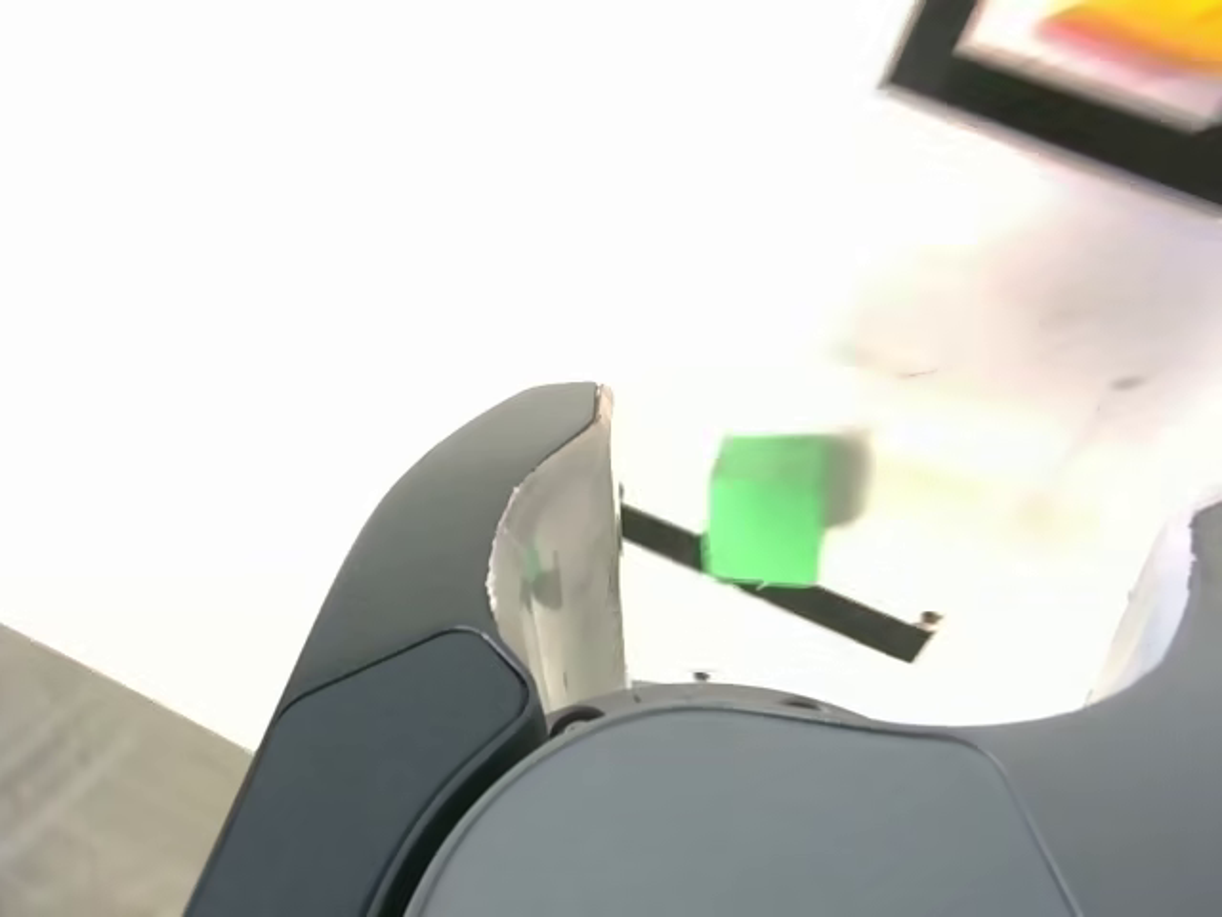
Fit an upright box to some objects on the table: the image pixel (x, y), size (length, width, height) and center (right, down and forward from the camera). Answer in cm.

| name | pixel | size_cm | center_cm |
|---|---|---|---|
| green cube | [766, 507] | [4.2, 4.0, 3.9] | [5.7, 1.6, 27.2] |

